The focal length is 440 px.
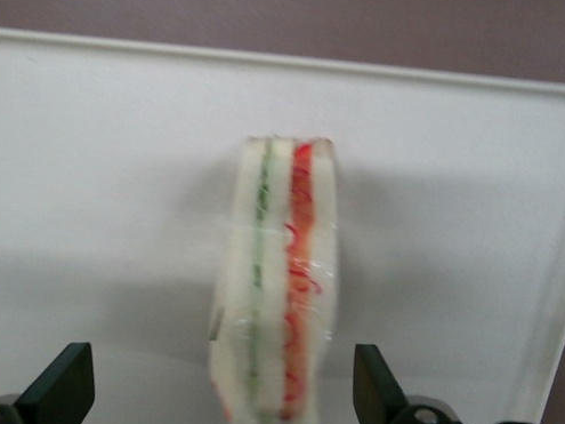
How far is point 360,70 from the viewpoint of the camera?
238 millimetres

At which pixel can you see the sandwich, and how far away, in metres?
(279, 306), 0.188 metres

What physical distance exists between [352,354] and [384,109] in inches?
6.03

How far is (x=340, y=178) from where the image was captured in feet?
0.832

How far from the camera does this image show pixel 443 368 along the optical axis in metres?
0.291

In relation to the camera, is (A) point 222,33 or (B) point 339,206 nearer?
(A) point 222,33

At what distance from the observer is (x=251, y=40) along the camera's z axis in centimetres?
23.3

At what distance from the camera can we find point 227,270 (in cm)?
19.5

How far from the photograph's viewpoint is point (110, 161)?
24.5 cm

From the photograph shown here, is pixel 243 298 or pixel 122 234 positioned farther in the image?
pixel 122 234

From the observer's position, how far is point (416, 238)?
0.872 ft

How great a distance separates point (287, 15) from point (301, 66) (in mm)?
27

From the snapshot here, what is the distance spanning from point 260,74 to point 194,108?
0.040 meters

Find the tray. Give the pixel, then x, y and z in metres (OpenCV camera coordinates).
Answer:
(63, 178), at (-0.125, -0.019, 0.246)

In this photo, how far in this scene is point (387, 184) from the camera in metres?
0.256

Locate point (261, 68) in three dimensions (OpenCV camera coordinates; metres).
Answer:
(-0.011, -0.077, 0.235)

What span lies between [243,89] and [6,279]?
18.4 cm

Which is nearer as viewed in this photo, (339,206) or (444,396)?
(339,206)

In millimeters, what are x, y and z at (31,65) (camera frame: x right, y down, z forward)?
(-135, -78, 229)
